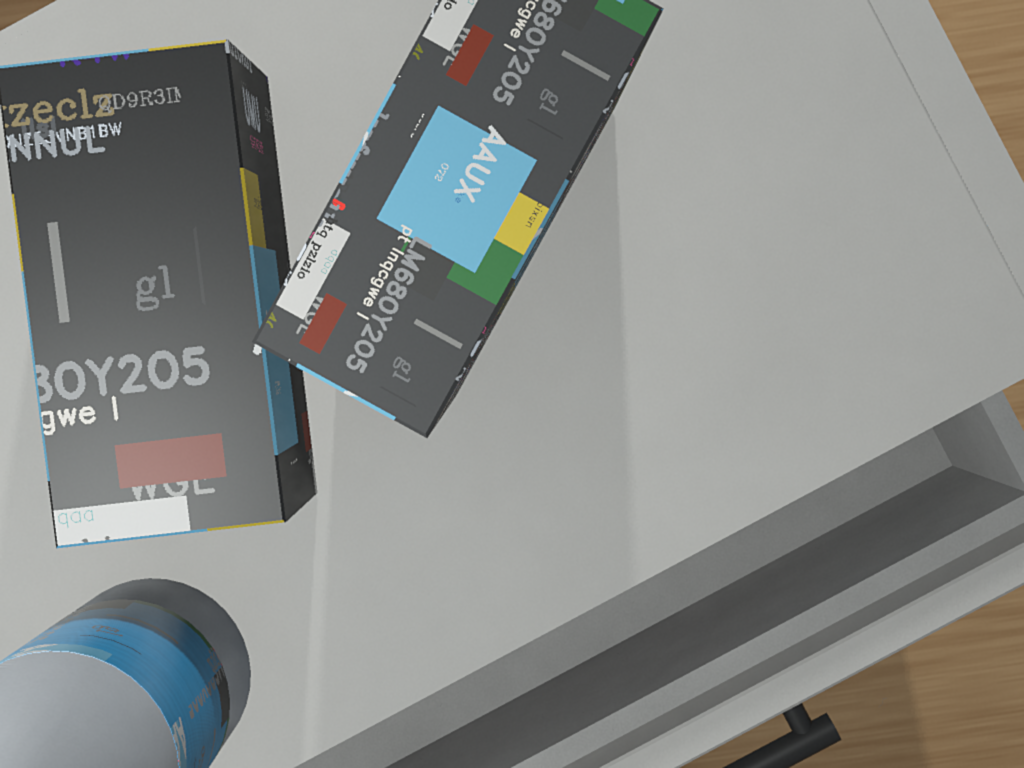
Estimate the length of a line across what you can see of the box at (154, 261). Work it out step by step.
Physical size ≈ 12.7 cm
Opposite edges: (129, 51), (187, 533)
Size in pixels = √((187 - 129)² + (533 - 51)²) = 485 px
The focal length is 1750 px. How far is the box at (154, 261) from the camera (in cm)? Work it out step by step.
Depth = focal length × physical size / size in pixels = 1750 × 12.7 / 485 = 45.8 cm
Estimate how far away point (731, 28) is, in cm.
53.0
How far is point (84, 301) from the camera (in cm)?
45.9
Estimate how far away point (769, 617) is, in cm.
59.7
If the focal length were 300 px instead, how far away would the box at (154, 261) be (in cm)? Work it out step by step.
Depth = focal length × physical size / size in pixels = 300 × 12.7 / 485 = 7.9 cm
